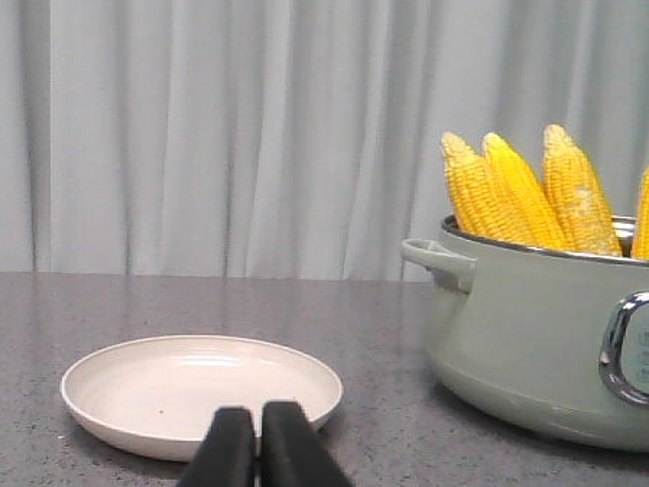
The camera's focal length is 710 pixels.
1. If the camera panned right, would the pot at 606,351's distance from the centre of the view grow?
no
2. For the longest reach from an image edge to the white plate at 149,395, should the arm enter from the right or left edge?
right
